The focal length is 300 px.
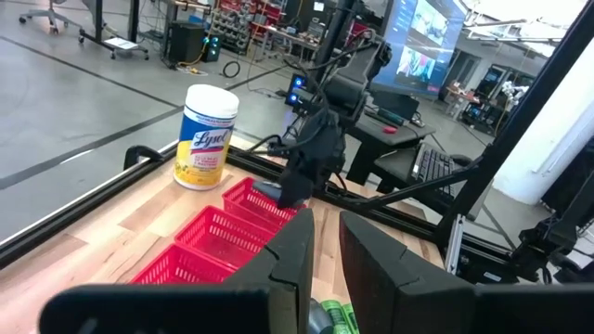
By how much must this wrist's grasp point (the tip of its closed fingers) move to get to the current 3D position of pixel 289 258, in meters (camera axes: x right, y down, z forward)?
(-0.013, 0.001, -0.041)

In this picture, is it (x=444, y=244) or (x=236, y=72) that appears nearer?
(x=444, y=244)

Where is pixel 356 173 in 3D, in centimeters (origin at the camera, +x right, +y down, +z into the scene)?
(20.4, 1.4, 107.2)

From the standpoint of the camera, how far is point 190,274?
0.406 meters

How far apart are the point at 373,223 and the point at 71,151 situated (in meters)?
1.999

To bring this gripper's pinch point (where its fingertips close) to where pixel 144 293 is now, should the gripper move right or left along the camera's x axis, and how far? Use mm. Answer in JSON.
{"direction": "left", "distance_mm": 28}

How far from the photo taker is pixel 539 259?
0.720 m

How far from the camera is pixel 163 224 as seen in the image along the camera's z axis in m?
0.479

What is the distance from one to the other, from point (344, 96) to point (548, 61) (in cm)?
46.3

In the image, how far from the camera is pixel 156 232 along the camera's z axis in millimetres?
463

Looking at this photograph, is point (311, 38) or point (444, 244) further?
point (311, 38)

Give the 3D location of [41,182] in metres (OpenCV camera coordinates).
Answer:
(-1.390, 0.066, 1.598)

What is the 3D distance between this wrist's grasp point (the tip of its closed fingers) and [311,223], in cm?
1.7

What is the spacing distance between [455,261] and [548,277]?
11.57 inches

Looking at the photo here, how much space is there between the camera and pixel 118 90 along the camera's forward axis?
268.5 centimetres

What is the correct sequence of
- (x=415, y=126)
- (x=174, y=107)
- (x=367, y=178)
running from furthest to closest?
(x=174, y=107)
(x=415, y=126)
(x=367, y=178)

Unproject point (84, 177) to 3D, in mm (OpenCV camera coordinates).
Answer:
(-1238, 44, 1715)

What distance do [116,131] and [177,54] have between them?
192.6cm

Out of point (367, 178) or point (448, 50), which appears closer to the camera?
point (367, 178)

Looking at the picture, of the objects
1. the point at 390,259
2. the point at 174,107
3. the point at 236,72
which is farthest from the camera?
the point at 236,72

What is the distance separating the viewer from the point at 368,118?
1155 millimetres

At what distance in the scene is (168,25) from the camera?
3565 mm

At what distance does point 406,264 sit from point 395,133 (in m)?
1.118

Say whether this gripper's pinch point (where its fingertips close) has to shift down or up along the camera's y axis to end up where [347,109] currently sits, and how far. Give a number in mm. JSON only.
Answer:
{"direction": "up", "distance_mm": 108}

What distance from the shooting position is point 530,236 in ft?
2.421

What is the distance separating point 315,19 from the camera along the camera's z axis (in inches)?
164.06

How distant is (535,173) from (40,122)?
15.825 ft
